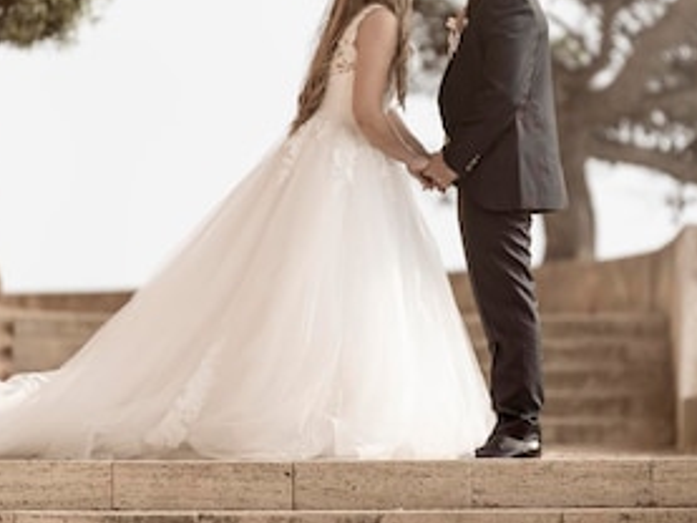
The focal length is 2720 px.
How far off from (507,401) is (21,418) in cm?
171

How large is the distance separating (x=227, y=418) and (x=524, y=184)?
1.33m

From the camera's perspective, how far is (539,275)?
20037 millimetres

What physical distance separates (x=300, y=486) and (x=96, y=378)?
1.22 m

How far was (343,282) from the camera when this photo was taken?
9.87 metres

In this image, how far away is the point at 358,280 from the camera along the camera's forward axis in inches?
389

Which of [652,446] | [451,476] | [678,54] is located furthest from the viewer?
[678,54]

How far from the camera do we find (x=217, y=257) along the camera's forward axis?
10113 mm

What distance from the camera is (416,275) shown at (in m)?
10.0

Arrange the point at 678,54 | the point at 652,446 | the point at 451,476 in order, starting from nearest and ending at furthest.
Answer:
the point at 451,476 < the point at 652,446 < the point at 678,54

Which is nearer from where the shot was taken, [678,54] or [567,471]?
[567,471]

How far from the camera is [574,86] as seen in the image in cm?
2617

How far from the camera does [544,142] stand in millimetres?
9711

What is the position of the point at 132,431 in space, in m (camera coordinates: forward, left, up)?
(9.66, 0.77, -0.60)

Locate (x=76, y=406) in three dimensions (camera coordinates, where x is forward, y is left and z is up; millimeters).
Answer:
(9755, 971, -517)

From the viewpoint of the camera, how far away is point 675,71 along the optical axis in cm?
2618

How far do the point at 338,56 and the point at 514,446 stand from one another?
1.64 m

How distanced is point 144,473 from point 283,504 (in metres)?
0.48

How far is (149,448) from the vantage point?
379 inches

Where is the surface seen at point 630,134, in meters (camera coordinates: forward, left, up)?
(26.38, -2.74, 1.24)

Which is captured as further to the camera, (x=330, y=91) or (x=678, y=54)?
(x=678, y=54)

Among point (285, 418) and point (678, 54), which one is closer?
point (285, 418)

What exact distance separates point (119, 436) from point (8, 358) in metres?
7.26
